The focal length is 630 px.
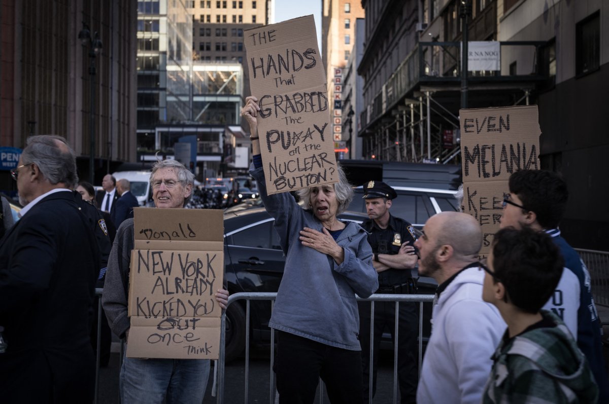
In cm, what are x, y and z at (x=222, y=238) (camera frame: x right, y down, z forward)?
(-49, 22, 370)

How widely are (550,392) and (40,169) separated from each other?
2.44 meters

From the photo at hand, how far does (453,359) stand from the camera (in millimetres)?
2461

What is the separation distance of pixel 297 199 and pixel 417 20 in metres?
28.7

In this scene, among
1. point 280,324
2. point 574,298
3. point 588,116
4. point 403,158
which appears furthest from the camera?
point 403,158

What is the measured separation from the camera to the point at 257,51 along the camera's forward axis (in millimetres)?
3811

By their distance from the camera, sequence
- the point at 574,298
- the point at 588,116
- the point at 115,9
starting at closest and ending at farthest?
the point at 574,298 < the point at 588,116 < the point at 115,9

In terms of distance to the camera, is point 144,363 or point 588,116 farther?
point 588,116

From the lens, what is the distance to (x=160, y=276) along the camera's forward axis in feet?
12.0

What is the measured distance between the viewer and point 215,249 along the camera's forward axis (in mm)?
3709

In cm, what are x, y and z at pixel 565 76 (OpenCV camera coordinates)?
(738, -356, 1777)

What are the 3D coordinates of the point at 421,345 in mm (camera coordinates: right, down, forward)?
(902, 1111, 4836)

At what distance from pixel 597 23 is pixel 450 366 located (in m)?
15.8

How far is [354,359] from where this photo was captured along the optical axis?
3.63 meters

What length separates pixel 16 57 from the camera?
3959cm

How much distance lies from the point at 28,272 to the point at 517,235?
2.04m

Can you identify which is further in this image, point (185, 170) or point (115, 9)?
point (115, 9)

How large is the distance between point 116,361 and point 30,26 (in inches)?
1562

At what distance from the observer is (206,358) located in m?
3.65

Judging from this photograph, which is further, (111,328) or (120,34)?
(120,34)

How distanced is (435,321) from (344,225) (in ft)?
4.50

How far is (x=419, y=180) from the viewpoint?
9078 millimetres

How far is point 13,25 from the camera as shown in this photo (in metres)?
39.1
